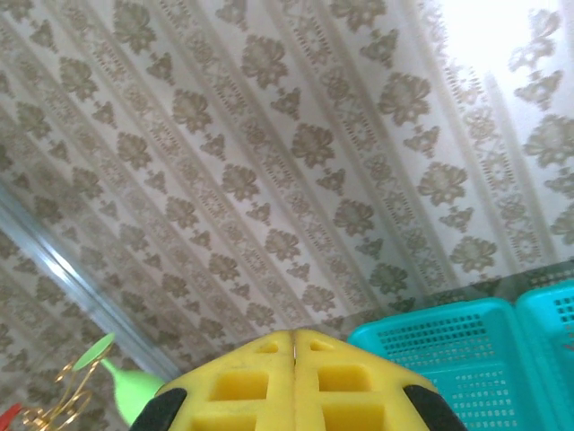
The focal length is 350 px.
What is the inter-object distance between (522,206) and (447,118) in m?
0.170

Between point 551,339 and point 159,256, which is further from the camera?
point 159,256

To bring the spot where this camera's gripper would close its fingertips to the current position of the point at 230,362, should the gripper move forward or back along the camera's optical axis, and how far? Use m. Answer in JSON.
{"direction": "back", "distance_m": 0.019}

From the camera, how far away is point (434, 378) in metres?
0.579

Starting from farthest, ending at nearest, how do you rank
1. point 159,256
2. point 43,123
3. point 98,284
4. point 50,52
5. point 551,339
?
point 98,284, point 159,256, point 43,123, point 50,52, point 551,339

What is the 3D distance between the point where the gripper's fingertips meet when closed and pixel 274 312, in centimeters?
64.8

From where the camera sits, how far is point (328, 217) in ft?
1.888

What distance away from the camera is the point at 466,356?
56.6 cm

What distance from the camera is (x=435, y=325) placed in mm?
565

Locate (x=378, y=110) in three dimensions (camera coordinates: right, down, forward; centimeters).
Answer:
(11.9, -14.1, 47.2)

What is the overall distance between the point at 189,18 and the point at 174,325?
25.59 inches

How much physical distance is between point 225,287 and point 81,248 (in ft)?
1.105

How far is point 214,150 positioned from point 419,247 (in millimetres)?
364

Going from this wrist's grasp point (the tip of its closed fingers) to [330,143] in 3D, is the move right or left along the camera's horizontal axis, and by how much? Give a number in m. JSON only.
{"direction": "right", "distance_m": 0.058}

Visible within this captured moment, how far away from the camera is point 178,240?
2.231 feet

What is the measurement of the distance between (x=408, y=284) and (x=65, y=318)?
0.723 meters

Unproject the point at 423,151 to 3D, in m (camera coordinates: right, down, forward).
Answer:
(0.186, -0.089, 0.484)

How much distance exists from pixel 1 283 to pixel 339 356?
0.851m

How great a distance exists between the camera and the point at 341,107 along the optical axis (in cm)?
48.0

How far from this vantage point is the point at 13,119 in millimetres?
623

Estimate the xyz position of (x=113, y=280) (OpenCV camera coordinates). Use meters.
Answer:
(-0.401, 0.149, 0.792)

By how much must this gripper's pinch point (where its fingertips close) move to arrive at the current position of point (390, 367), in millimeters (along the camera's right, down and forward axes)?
(19, -5, -23)

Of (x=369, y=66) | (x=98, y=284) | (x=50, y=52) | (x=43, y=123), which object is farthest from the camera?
(x=98, y=284)

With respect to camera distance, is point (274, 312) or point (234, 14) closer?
point (234, 14)

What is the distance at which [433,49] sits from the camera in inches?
16.53

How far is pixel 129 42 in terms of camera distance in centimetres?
50.3
